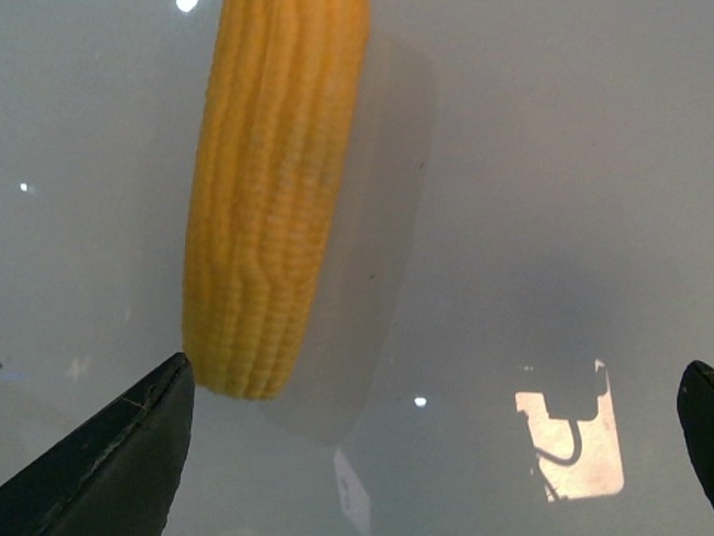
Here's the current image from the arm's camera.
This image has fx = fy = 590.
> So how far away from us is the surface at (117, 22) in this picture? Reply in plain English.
The estimated depth of the surface at (117, 22) from the camera is 24.9 cm.
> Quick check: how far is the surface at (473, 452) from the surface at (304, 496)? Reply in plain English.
Taking depth into account, the surface at (473, 452) and the surface at (304, 496) are 6.6 cm apart.
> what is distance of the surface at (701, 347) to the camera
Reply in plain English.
The surface at (701, 347) has a depth from the camera of 20.6 cm.
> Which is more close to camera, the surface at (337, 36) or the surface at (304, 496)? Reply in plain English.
In this photo, of the surface at (337, 36) and the surface at (304, 496), the one closer to the camera is the surface at (337, 36).
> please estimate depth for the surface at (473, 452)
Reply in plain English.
The depth at the surface at (473, 452) is 21.9 cm.
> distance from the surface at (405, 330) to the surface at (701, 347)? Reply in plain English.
The real-world distance between the surface at (405, 330) and the surface at (701, 347) is approximately 10.7 cm.
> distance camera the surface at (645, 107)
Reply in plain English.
The range from the camera to the surface at (645, 107) is 21.1 cm.
